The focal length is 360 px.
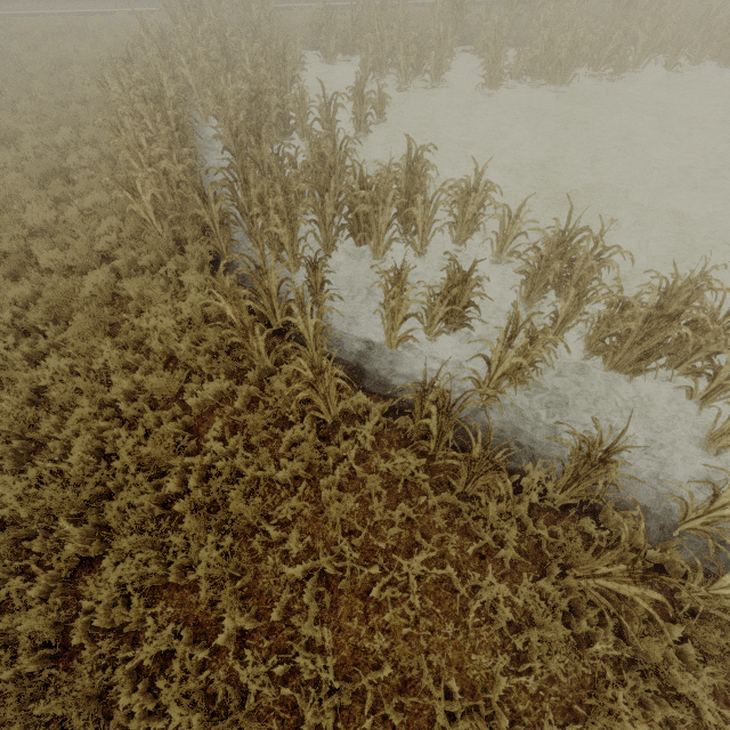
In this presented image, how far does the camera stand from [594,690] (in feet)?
12.0

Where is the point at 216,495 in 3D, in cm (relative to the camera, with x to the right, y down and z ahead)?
(-183, 161, 449)

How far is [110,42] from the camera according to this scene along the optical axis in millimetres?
14125

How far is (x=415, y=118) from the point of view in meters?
11.6

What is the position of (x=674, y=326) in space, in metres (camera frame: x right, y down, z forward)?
(3.95, -0.49, 4.66)

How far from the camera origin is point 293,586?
4340mm

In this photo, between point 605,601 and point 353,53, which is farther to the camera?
point 353,53

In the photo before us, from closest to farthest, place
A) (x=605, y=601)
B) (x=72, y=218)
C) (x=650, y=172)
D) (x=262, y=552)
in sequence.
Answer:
(x=605, y=601), (x=262, y=552), (x=72, y=218), (x=650, y=172)

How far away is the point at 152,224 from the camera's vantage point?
728 cm

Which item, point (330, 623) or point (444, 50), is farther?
point (444, 50)

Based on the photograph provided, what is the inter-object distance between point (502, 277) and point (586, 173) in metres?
4.76

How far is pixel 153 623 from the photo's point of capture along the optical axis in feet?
13.0

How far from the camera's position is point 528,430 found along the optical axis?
5.34 m

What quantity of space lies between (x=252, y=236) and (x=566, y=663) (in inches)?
311

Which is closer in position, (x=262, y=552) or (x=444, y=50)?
(x=262, y=552)

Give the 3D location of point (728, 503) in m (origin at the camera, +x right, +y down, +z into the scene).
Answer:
(3.82, 1.46, 3.84)

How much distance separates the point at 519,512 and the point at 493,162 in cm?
932

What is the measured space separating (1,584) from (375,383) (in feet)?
17.4

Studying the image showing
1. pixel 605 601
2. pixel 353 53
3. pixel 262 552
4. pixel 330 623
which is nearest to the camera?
pixel 605 601

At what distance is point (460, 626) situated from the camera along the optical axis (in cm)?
403

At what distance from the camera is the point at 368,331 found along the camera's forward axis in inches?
257

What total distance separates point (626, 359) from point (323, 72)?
48.0ft

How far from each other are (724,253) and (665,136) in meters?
4.81
